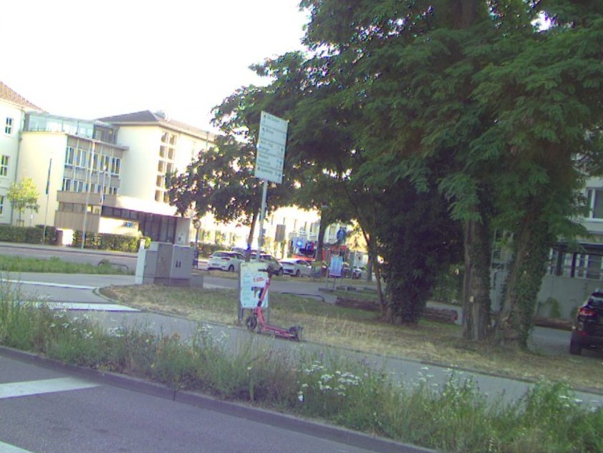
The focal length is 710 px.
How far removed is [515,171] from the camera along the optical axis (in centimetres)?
1443

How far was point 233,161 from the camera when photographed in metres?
35.6

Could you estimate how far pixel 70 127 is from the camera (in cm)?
7491

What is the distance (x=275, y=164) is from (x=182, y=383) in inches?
284

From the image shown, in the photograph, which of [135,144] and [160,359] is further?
[135,144]

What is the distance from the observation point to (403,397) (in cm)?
825

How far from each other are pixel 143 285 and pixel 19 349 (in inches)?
507

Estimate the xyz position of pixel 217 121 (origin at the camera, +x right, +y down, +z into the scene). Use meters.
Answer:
(-4.71, -5.60, 39.09)

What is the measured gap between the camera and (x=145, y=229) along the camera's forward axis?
73435mm

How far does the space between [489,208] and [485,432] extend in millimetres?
14584

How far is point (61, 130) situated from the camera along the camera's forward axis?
7444 cm

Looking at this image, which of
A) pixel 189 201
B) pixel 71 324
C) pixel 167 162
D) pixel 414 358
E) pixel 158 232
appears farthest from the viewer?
pixel 167 162

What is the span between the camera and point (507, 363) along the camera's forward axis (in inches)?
553

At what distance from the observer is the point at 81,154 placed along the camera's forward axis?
73.0 meters

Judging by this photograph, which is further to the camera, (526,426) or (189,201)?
(189,201)

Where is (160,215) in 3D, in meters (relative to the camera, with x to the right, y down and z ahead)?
(-14.12, -1.15, 69.61)

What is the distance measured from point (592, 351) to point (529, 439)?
1555cm

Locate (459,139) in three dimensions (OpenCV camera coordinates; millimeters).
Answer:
(2903, -1565, 14479)

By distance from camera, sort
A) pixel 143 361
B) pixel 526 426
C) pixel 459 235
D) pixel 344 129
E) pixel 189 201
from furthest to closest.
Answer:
1. pixel 189 201
2. pixel 459 235
3. pixel 344 129
4. pixel 143 361
5. pixel 526 426

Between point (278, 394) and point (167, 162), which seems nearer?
point (278, 394)

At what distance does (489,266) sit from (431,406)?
10.1 metres

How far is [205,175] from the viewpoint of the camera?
3599 centimetres

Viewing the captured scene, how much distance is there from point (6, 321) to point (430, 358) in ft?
23.0
